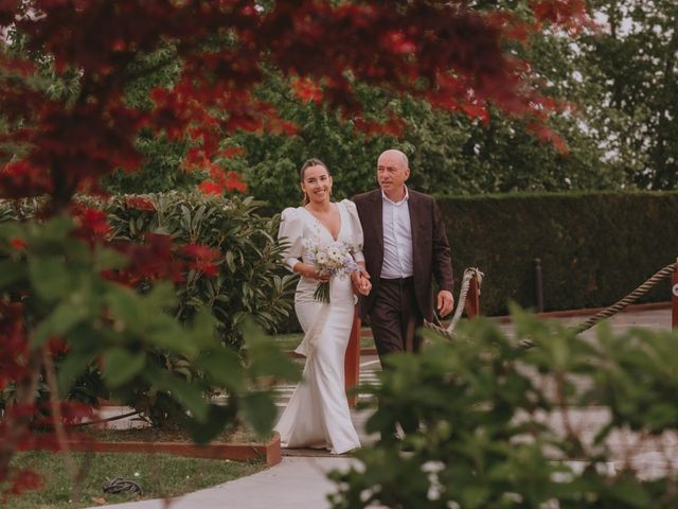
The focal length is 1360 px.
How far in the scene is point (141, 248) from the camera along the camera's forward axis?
3.42 m

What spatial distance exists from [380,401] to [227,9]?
1.31m

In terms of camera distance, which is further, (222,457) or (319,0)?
(222,457)

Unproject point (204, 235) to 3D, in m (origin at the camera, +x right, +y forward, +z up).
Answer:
(-0.94, 9.55, 0.13)

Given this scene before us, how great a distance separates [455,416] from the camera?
118 inches

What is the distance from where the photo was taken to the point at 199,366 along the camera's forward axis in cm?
295

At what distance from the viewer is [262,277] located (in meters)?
9.82

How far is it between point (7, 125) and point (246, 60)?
2.78 ft

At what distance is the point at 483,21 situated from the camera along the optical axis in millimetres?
3646

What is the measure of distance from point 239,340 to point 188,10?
6449mm

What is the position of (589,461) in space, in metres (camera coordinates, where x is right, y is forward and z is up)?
(0.57, 3.12, -0.47)

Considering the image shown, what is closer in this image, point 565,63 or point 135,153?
point 135,153

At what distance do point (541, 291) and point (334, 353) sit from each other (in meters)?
19.9

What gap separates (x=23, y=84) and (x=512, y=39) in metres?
1.60

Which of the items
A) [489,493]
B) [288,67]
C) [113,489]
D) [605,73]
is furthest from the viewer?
[605,73]

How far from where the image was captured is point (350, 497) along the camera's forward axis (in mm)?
3141

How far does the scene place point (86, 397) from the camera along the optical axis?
375 inches

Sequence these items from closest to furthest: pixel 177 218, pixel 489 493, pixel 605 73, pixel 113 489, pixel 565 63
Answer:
pixel 489 493 < pixel 113 489 < pixel 177 218 < pixel 565 63 < pixel 605 73

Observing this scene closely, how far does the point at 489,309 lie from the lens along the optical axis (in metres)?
28.2

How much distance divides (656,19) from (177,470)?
1485 inches

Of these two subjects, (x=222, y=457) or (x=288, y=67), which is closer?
(x=288, y=67)

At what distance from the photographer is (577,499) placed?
9.90 ft

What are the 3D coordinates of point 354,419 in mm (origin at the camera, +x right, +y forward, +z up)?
(131, 11594, -1401)
